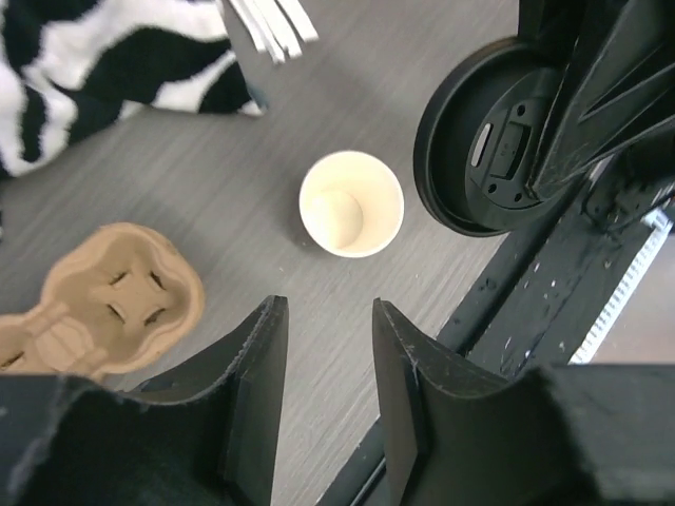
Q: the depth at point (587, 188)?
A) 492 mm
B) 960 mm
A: A
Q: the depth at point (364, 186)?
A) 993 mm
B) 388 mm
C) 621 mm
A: B
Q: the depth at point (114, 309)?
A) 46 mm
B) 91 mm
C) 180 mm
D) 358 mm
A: D
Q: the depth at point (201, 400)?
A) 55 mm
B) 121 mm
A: A
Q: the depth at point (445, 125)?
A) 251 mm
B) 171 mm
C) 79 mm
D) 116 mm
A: B
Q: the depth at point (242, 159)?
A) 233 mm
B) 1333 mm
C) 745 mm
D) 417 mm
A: D
